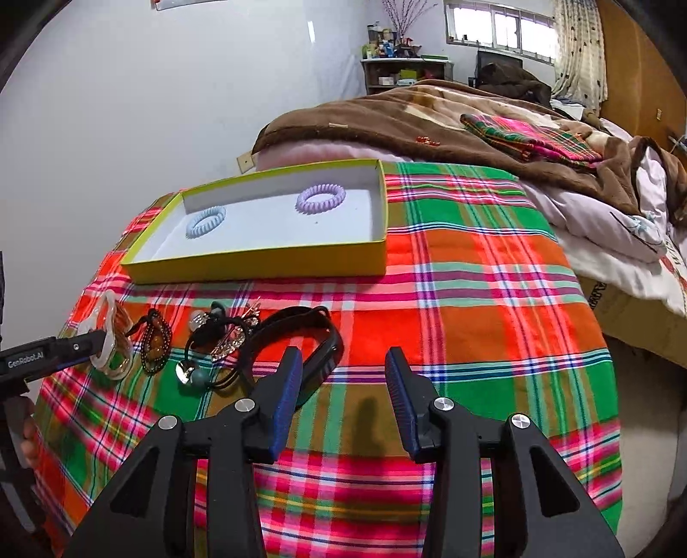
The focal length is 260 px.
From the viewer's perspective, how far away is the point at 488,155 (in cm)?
39.5

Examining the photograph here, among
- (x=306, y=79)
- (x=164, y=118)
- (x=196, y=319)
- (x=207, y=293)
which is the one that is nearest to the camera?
(x=196, y=319)

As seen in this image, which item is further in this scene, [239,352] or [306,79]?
[306,79]

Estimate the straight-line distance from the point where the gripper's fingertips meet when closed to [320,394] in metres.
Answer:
0.031

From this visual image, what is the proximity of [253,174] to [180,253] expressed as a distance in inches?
5.11

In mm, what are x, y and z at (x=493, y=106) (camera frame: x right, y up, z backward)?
(586, 703, -715)

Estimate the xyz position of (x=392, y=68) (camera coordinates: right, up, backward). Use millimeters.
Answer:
(431, 1885, -1653)

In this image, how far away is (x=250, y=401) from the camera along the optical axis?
7.6 cm

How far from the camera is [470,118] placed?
0.544 meters

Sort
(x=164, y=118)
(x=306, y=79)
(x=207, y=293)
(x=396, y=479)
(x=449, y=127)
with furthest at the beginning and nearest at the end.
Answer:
(x=306, y=79) → (x=164, y=118) → (x=449, y=127) → (x=207, y=293) → (x=396, y=479)

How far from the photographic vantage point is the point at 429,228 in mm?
223

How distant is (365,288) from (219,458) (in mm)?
153

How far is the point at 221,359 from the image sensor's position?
0.526 feet

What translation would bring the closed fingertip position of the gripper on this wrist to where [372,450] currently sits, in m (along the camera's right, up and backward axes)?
(0.014, -0.047, 0.012)

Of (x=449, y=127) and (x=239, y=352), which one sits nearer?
(x=239, y=352)

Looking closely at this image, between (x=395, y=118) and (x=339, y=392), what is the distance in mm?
606

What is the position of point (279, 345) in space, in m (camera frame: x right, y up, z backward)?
(-0.041, -0.037, -0.166)

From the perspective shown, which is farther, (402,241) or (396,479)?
(402,241)

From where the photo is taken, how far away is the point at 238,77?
0.869 metres

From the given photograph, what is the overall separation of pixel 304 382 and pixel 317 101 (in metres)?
1.791

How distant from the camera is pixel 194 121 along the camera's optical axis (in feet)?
2.639

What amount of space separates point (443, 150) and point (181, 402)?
51.6 cm

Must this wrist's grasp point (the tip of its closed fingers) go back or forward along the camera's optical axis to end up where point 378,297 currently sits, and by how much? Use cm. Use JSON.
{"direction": "forward", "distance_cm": 5.3}

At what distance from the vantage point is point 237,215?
286 millimetres

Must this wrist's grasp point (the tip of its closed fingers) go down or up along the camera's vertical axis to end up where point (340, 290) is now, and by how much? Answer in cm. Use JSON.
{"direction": "up", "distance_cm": 3.5}

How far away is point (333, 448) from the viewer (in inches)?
4.74

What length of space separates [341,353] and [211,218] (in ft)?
0.816
